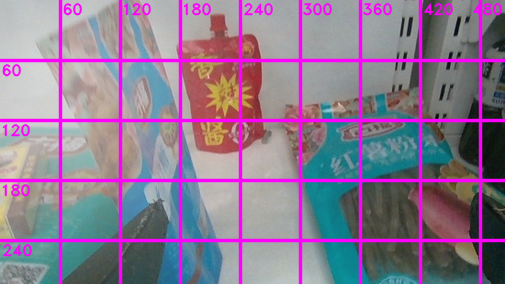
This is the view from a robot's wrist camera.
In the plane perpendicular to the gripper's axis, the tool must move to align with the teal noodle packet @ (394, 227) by 89 millimeters to the right and 162 millimeters down.
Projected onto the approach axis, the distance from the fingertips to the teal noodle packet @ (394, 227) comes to 159 millimeters.
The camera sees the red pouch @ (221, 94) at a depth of 465 millimeters.
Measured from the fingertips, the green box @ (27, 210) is 300 millimeters away.
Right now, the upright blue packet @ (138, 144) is 138 millimeters from the gripper tips.
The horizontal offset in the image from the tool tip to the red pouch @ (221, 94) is 84 millimeters to the left.
